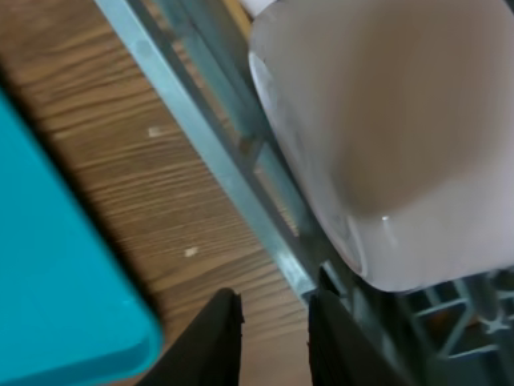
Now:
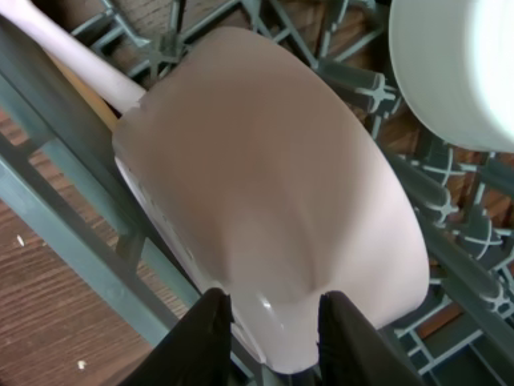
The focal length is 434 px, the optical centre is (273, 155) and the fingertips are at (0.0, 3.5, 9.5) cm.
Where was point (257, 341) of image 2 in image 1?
[364, 252]
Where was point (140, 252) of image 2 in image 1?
[257, 155]
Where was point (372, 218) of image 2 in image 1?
out of view
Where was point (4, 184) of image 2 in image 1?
[151, 63]
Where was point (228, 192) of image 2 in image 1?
[350, 107]
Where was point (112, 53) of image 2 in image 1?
out of view
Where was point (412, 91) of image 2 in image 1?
out of view
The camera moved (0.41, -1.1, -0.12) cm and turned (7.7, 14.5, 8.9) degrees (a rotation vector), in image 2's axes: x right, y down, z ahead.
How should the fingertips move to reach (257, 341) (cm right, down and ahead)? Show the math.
Match in image 1: (364, 252)
Lens distortion: small
With the camera's turn undone = (364, 252) rotated by (-7.7, -14.5, -8.9) degrees = (273, 305)
Shift in y = 305 - 341 = -36 px
Pixels from centre = 305 - 155 = 150 px
Depth = (focal length × move down - pixels from centre × move ahead) / shift = (434 × (-1.1) - 150 × (-0.12)) / (-36) = (-477.4 - (-18)) / (-36) = -459.4 / (-36) = 12.8 cm
Right of the camera = (x - centre x) × depth / focal length = (257 - 273) × 12.8 / 434 = -0.5 cm
Down from the camera = (y - centre y) × depth / focal length = (341 - 155) × 12.8 / 434 = 5.5 cm
Offset = (right, down, depth) - fingertips = (-0.5, 5.5, 12.8) - (0.0, 3.5, 9.5) = (-0.5, 2.0, 3.3) cm
Between the fingers? no
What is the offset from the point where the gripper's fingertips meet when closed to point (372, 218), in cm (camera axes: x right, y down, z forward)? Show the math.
Match in image 1: out of view, so can't triangulate
Depth ≈ 11.3 cm
Right of the camera = (x - centre x) × depth / focal length = (372 - 273) × 11.3 / 434 = 2.6 cm
Down from the camera = (y - centre y) × depth / focal length = (218 - 155) × 11.3 / 434 = 1.6 cm
Offset = (right, down, depth) - fingertips = (2.6, 1.6, 11.3) - (0.0, 3.5, 9.5) = (2.6, -1.9, 1.8) cm
Between the fingers? no
